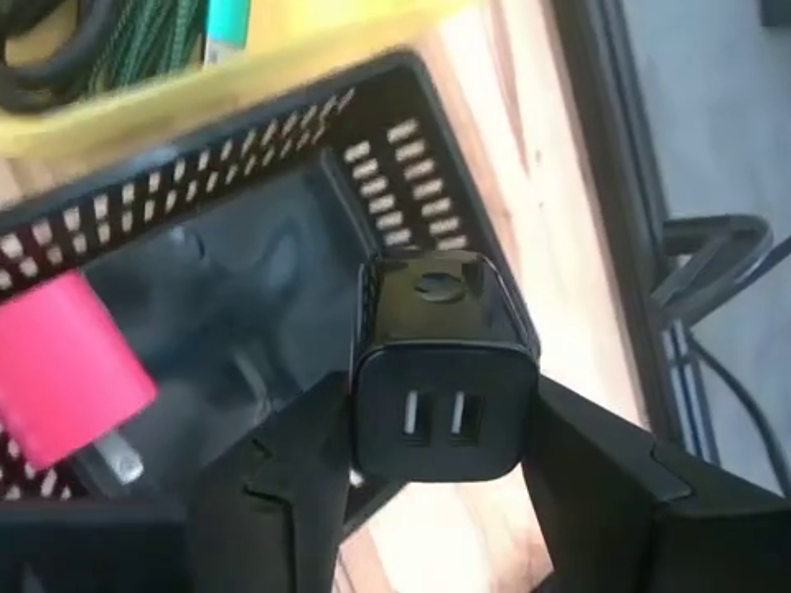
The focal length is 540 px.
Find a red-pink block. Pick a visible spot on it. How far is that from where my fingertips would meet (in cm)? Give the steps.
Where the fingertips would meet: at (436, 390), depth ≈ 10.9 cm
Red-pink block: at (50, 387), depth ≈ 12.5 cm
Ahead = object depth - fingertip depth = 12.5 - 10.9 = 1.6 cm
Right of the fingertips ≈ -9.0 cm
Down from the fingertips ≈ 0.2 cm
Straight-line distance = sqrt(ahead^2 + right^2 + down^2) = sqrt(1.6^2 + (-9.0)^2 + 0.2^2) = 9.1 cm
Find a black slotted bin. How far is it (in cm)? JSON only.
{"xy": [185, 165], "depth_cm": 13.0}
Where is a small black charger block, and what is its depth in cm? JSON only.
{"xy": [435, 313], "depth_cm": 9.6}
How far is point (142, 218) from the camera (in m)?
0.151
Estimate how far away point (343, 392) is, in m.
0.093
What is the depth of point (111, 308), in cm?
16.3
